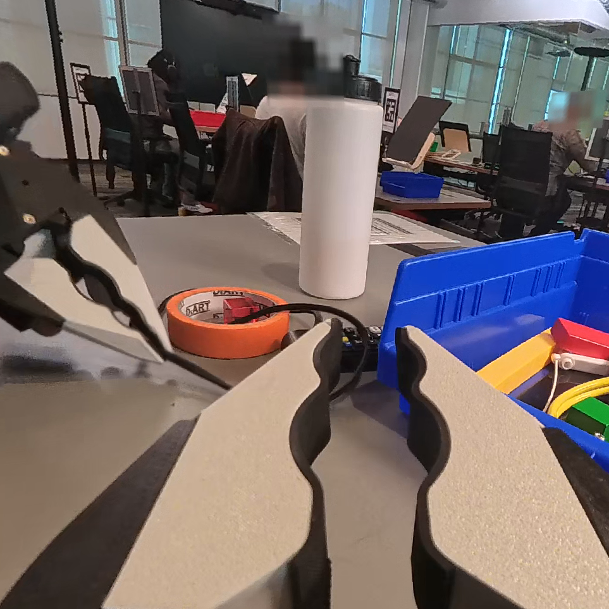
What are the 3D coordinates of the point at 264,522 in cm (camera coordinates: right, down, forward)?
(-0.6, 3.3, 7.3)

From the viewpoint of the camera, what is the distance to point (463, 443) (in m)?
0.086

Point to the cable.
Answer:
(200, 373)

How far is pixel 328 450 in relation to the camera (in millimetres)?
293

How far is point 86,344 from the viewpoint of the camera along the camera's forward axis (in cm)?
41.1

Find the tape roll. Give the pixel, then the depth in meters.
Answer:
(220, 337), 0.392 meters

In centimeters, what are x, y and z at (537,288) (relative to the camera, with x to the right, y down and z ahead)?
(20.9, -1.0, 43.4)

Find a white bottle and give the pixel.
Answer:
(335, 199)

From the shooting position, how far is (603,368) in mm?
390

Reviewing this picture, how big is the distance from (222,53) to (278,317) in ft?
18.354

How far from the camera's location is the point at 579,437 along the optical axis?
225 millimetres

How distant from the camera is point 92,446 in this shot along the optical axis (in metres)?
0.293

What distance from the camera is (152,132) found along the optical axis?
13.495ft

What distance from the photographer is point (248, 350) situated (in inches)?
15.80
